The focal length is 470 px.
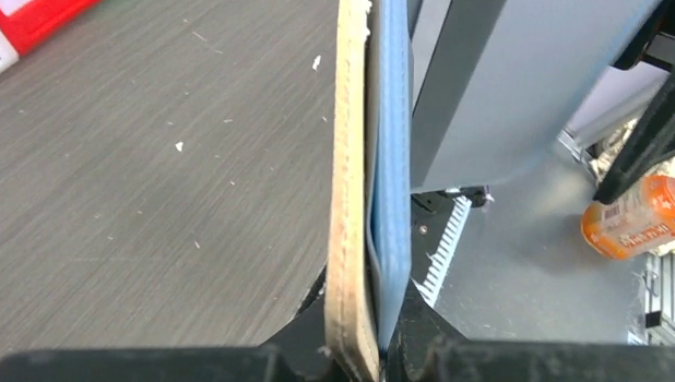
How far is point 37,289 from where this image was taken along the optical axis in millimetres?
380

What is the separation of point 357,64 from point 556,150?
844mm

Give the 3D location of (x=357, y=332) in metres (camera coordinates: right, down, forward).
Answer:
(0.003, 0.020, 0.067)

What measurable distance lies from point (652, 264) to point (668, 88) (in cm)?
86.1

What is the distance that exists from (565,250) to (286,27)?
52.8cm

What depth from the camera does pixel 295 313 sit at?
467mm

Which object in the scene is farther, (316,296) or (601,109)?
(601,109)

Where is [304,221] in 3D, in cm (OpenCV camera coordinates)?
(-3.5, 3.3, 51.9)

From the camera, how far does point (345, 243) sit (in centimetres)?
7.3

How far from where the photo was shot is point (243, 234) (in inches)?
18.86

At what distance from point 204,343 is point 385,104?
15.05 inches

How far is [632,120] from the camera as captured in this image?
80.4 cm

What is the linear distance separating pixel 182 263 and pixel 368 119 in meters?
0.391

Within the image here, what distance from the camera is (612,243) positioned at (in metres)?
0.709

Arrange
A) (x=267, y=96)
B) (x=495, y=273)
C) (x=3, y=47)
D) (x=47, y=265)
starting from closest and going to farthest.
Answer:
(x=47, y=265) → (x=3, y=47) → (x=267, y=96) → (x=495, y=273)

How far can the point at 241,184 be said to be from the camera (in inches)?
19.89

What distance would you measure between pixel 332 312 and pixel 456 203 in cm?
59.6

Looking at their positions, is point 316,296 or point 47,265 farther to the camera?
point 316,296

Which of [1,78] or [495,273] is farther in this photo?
[495,273]

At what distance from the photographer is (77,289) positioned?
0.393m

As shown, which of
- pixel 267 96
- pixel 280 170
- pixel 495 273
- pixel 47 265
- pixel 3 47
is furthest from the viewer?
pixel 495 273

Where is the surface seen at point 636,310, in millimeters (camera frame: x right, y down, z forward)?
(495, 198, 729)

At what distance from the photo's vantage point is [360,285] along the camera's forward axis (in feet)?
0.233
